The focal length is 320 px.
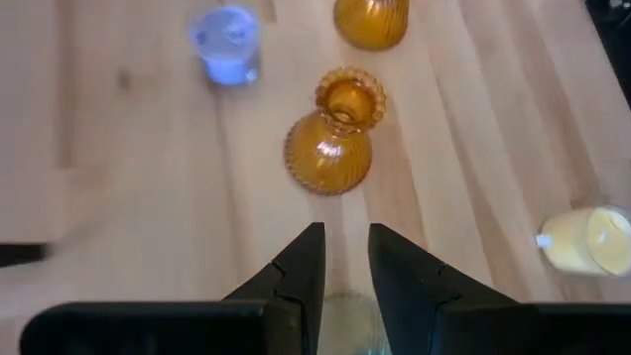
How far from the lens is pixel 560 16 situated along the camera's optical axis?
1.145 ft

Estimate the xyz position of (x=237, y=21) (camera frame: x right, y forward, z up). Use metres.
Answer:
(-0.061, 0.251, 0.122)

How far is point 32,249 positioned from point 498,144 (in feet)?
1.262

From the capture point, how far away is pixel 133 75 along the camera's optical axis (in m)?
0.270

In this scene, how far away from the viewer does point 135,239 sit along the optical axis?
0.771 feet

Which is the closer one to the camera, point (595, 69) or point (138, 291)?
point (138, 291)

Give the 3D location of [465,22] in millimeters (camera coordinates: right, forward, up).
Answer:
(156, 331, 162)

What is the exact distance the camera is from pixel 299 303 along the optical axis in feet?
0.188

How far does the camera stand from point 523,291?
25.9cm

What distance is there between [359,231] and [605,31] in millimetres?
343

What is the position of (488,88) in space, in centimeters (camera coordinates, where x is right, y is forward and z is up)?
(16.9, 31.1, 8.7)

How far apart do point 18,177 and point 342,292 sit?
0.255 m

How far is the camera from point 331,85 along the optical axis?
0.190m

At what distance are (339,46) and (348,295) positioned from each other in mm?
222

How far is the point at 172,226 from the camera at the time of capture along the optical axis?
0.241 meters

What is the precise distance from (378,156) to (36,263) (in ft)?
0.874

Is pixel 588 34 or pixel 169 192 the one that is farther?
pixel 588 34

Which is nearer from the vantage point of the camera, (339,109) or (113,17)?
(339,109)

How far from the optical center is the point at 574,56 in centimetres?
33.6

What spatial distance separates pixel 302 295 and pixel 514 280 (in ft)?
0.879

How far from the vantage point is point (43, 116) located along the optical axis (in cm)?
25.2
